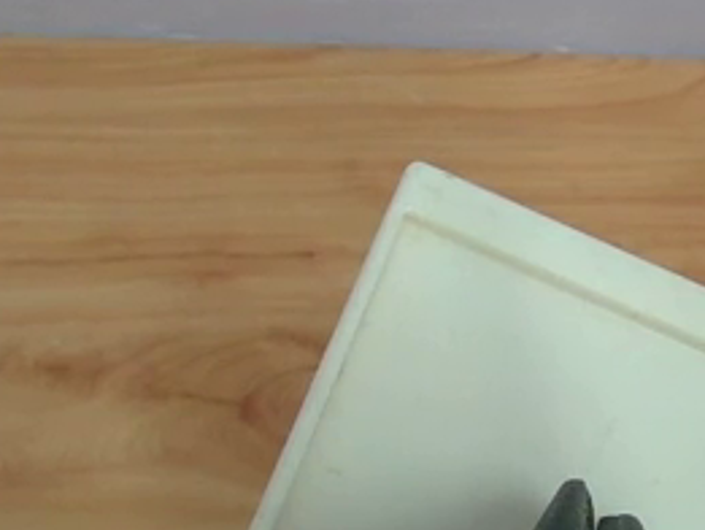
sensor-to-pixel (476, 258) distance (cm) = 16.4
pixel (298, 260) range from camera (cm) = 43.7
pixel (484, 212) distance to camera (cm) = 16.6
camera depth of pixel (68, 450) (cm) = 38.8
